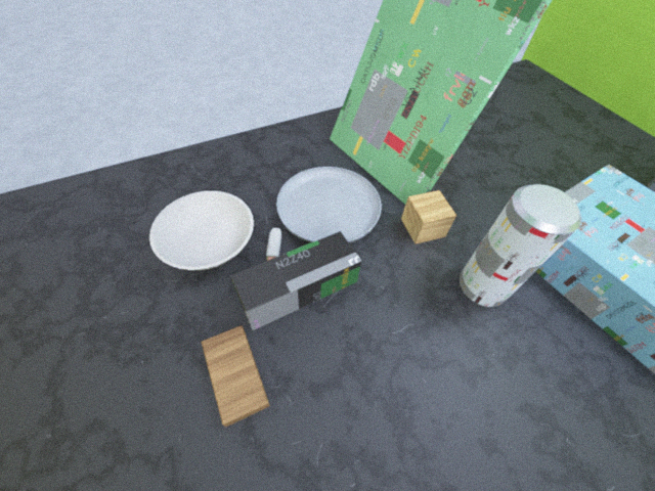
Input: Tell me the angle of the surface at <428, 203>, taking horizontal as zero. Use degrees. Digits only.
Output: 0
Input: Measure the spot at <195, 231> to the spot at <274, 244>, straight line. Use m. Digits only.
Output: 0.10
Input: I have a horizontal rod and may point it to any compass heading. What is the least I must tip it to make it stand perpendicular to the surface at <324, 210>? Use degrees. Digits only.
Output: 90
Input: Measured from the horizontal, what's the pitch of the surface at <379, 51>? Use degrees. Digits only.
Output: 67
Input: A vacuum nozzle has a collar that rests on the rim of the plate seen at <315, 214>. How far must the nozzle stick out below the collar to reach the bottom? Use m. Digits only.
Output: 0.01
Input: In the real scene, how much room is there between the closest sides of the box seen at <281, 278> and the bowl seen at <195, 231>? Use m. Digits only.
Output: 0.03
